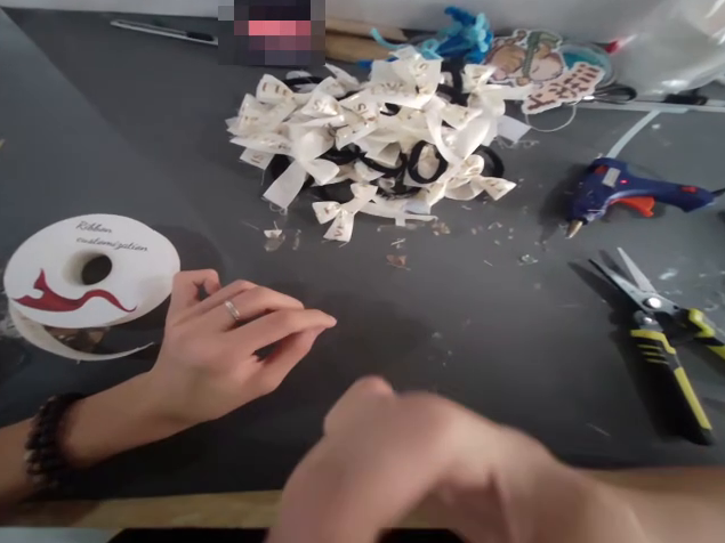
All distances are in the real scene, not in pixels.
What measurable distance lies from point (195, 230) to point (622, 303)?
1.286ft

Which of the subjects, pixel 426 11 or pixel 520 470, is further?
pixel 426 11

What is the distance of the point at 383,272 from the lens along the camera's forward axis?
0.323 m

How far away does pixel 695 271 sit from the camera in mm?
381

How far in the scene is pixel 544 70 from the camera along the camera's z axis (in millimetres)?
372

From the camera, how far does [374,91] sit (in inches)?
9.80

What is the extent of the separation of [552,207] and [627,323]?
0.151 meters

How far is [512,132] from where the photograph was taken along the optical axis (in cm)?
37.4

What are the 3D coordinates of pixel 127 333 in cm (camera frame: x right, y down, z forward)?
(-18.7, 6.4, 28.1)

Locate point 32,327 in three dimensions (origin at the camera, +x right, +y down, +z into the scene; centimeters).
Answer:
(-24.9, 5.6, 25.8)

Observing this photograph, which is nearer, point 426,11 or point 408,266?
point 408,266

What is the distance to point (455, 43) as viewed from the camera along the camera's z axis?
35.7cm

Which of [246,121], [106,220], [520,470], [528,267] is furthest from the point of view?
[528,267]

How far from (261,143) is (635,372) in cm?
41.2

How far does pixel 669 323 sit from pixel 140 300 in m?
0.441

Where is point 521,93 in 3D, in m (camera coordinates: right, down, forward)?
(0.142, -0.213, 0.314)

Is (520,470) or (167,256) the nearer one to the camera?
(520,470)

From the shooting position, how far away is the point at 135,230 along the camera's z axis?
0.885 ft

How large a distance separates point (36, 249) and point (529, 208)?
0.433 metres

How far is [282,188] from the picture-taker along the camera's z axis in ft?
1.032

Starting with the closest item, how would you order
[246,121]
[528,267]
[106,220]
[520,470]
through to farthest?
1. [520,470]
2. [106,220]
3. [246,121]
4. [528,267]

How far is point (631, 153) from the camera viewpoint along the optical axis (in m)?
0.403

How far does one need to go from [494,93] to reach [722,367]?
1.214ft
